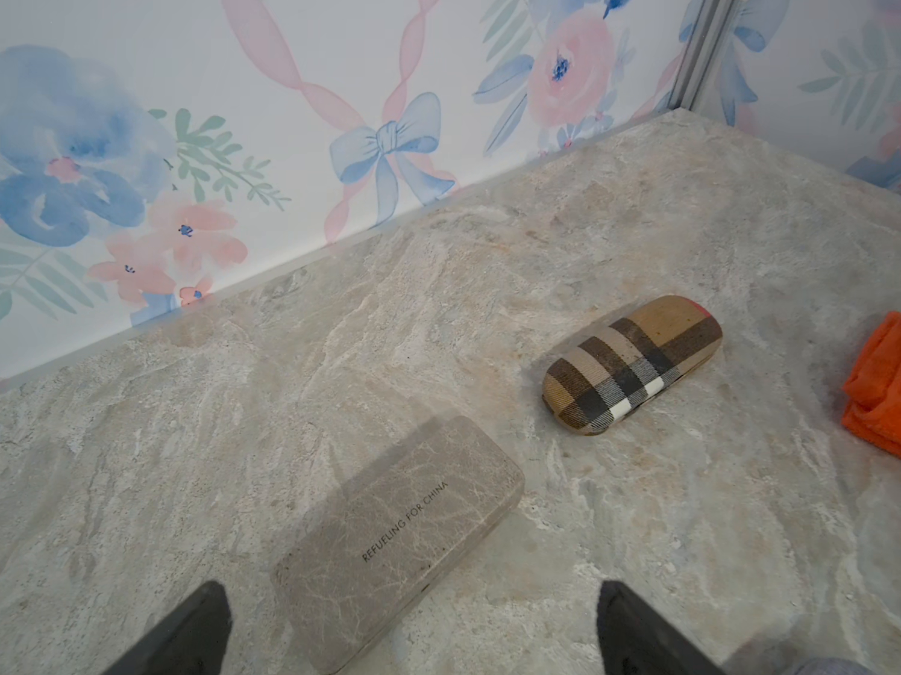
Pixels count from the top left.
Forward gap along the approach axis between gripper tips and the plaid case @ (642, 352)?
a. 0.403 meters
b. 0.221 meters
b
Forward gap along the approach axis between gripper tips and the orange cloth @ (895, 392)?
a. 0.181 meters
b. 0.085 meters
a
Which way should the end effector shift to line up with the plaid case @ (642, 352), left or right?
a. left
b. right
b
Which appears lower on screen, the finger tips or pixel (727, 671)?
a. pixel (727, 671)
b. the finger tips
a
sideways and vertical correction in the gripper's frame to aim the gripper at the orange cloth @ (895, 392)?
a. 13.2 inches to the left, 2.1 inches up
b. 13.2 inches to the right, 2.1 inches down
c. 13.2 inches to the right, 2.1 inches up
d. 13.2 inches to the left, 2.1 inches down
b
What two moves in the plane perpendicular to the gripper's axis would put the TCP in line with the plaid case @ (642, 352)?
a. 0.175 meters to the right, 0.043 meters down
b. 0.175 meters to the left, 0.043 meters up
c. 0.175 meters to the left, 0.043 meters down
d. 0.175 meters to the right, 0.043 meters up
a
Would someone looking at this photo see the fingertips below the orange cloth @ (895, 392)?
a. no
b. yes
b
